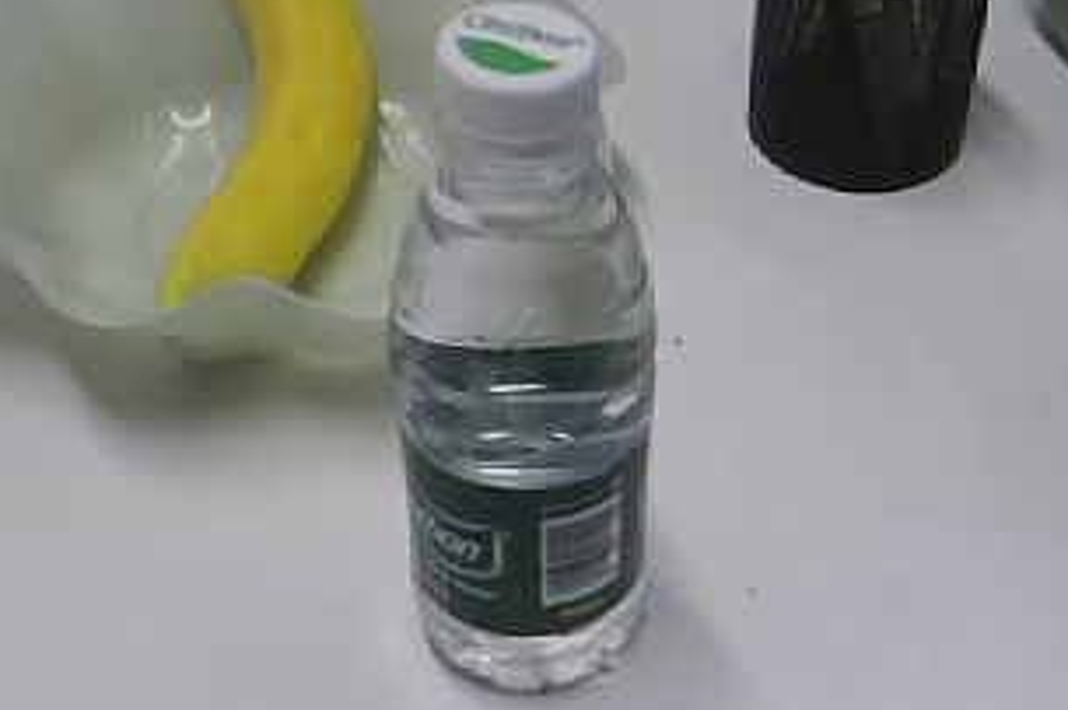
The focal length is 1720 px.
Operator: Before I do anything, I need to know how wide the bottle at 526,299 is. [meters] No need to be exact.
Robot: 0.05 m wide.
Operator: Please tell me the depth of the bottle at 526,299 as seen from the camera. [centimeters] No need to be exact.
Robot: It's 35 cm away.
